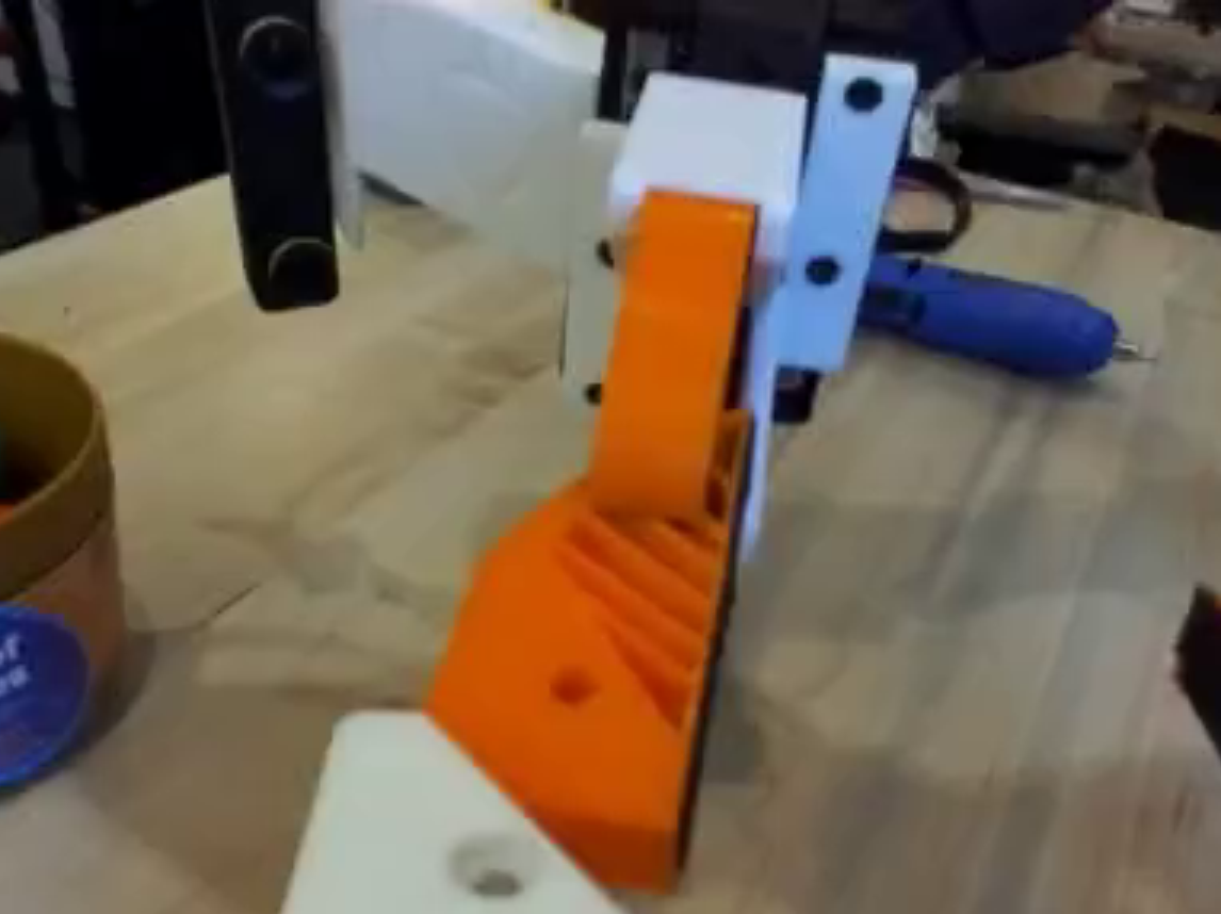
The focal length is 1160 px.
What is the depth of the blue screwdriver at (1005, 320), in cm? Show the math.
Physical size ≈ 4.3 cm
Endpoints: (996, 362), (1013, 284)
Size in the image = √((1013 - 996)² + (362 - 284)²) = 80 px
Depth = focal length × physical size / size in the image = 1160 × 4.3 / 80 = 62.4 cm
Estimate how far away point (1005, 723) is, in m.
0.420
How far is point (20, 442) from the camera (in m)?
0.385
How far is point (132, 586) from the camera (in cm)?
43.4
